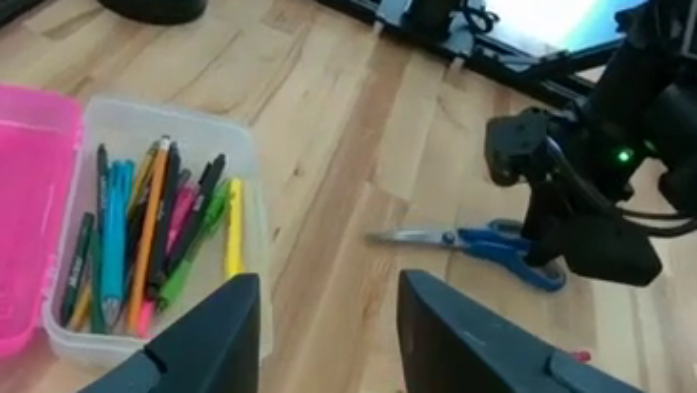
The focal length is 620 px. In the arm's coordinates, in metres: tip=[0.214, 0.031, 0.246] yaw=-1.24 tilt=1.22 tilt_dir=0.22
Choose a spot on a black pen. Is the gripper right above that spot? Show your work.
Black pen: pixel (210, 176)
Spot straight below the gripper: below the image
Error right in the image ≈ 0.005 m
Error up in the image ≈ 0.303 m
Image right, in the arm's axes = (cos(yaw), sin(yaw)) = (cos(-1.24), sin(-1.24)) = (0.325, -0.946)
Image up, in the arm's axes = (-sin(yaw), cos(yaw)) = (0.946, 0.325)
Move = error right × image right + error up × image up = 0.005 × (0.325, -0.946) + 0.303 × (0.946, 0.325) = (0.288, 0.094) m
Target = tip + move = (0.214, 0.031) + (0.288, 0.094) = (0.502, 0.125) m
Length of the move = √(0.288² + 0.094²) = 0.303 m
Lined up (within 0.02 m)? 0.303 ≥ 0.02, so no
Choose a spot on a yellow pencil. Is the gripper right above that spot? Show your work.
Yellow pencil: pixel (237, 226)
Spot straight below the gripper: below the image
Error right in the image ≈ 0.030 m
Error up in the image ≈ 0.255 m
Image right, in the arm's axes = (cos(yaw), sin(yaw)) = (cos(-1.24), sin(-1.24)) = (0.325, -0.946)
Image up, in the arm's axes = (-sin(yaw), cos(yaw)) = (0.946, 0.325)
Move = error right × image right + error up × image up = 0.030 × (0.325, -0.946) + 0.255 × (0.946, 0.325) = (0.251, 0.054) m
Target = tip + move = (0.214, 0.031) + (0.251, 0.054) = (0.465, 0.085) m
Length of the move = √(0.251² + 0.054²) = 0.257 m
Lined up (within 0.02 m)? 0.257 ≥ 0.02, so no
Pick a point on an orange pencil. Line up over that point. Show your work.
Orange pencil: pixel (164, 142)
Spot straight below the gripper: below the image
Error right in the image ≈ -0.036 m
Error up in the image ≈ 0.321 m
Image right, in the arm's axes = (cos(yaw), sin(yaw)) = (cos(-1.24), sin(-1.24)) = (0.325, -0.946)
Image up, in the arm's axes = (-sin(yaw), cos(yaw)) = (0.946, 0.325)
Move = error right × image right + error up × image up = -0.036 × (0.325, -0.946) + 0.321 × (0.946, 0.325) = (0.292, 0.138) m
Target = tip + move = (0.214, 0.031) + (0.292, 0.138) = (0.506, 0.169) m
Length of the move = √(0.292² + 0.138²) = 0.323 m
Lined up before the move (within 0.02 m)? 0.323 ≥ 0.02, so no
